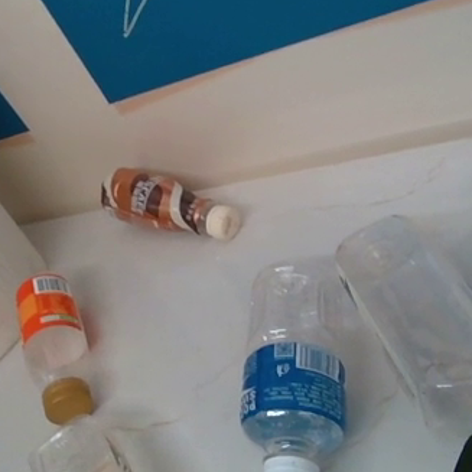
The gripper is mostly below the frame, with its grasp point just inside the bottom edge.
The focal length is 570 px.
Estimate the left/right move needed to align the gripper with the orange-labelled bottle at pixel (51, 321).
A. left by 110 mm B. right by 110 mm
A
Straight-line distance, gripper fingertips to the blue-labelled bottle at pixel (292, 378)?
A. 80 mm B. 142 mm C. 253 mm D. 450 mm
C
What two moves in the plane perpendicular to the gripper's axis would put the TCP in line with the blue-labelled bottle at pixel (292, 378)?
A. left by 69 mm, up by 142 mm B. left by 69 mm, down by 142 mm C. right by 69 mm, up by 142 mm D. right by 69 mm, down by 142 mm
D
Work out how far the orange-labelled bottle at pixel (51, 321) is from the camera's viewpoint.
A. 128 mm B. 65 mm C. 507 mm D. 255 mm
C
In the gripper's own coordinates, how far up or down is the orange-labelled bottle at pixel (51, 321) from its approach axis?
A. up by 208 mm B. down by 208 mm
B
